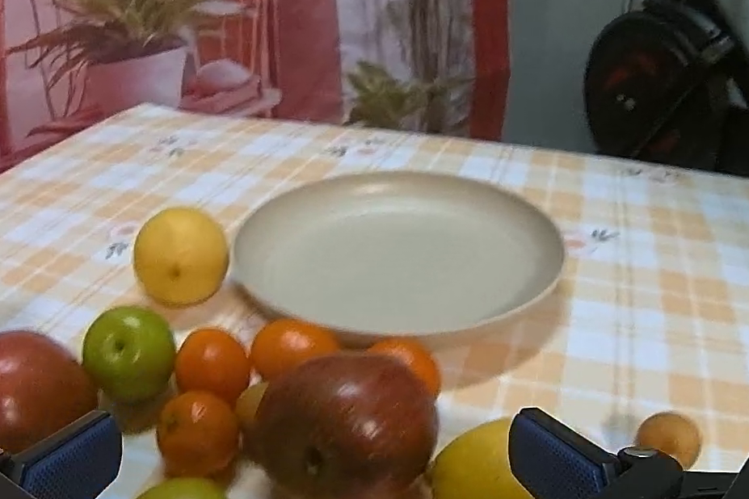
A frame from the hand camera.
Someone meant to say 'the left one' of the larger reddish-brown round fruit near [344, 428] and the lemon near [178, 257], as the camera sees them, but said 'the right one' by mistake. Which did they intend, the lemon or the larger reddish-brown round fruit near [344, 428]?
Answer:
the lemon
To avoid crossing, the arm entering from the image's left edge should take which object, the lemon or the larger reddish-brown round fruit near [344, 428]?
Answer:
the lemon
